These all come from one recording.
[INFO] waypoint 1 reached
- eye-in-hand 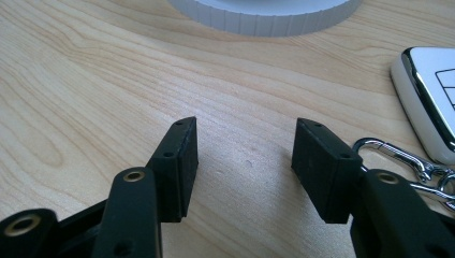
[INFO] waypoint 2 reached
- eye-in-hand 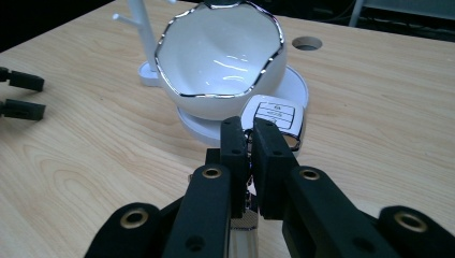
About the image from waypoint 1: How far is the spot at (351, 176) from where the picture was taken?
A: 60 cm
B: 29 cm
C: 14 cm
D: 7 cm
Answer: D: 7 cm
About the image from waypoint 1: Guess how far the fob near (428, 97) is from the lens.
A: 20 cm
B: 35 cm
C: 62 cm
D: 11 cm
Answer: D: 11 cm
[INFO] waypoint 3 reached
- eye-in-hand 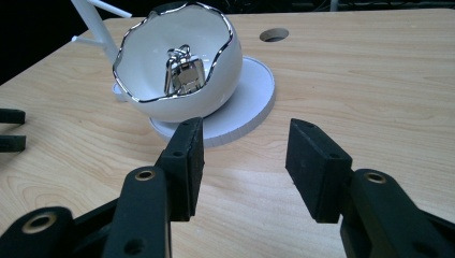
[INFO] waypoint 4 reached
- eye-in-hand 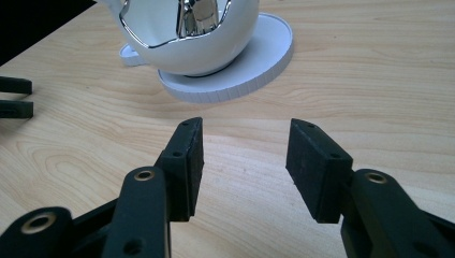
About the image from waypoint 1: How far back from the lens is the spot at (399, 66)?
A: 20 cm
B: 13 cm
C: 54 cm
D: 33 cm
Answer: B: 13 cm
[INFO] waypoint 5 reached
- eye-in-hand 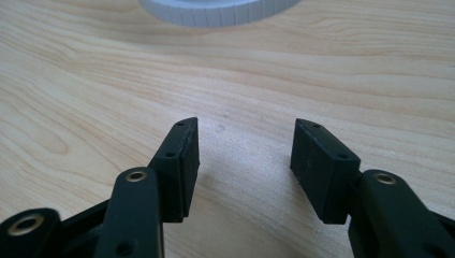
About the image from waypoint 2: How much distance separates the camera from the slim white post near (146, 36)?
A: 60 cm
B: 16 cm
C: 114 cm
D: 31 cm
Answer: D: 31 cm
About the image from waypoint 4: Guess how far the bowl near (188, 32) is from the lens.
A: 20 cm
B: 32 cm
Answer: A: 20 cm
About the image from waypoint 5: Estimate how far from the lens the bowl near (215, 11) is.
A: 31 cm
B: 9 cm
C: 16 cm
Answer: C: 16 cm
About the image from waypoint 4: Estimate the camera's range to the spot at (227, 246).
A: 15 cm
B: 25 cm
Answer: A: 15 cm
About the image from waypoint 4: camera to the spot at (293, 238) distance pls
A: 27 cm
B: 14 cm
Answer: B: 14 cm
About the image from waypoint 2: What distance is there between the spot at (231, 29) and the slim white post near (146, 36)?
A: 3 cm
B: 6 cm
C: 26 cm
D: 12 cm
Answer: D: 12 cm
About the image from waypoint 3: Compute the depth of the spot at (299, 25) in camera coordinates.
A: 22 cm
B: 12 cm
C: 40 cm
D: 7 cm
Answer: C: 40 cm
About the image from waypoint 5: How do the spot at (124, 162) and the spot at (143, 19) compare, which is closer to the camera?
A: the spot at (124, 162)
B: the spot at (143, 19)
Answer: A: the spot at (124, 162)
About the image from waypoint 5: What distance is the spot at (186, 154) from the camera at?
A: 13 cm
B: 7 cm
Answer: B: 7 cm
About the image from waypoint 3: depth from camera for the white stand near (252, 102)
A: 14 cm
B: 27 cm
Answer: B: 27 cm
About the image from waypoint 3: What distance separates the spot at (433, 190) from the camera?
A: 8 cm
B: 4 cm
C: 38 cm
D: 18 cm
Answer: D: 18 cm
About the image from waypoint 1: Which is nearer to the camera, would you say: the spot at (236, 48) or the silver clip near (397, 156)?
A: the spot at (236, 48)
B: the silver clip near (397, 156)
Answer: B: the silver clip near (397, 156)
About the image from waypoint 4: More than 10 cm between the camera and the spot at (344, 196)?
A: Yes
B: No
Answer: B: No
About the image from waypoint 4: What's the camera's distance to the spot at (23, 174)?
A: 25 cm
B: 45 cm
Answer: A: 25 cm
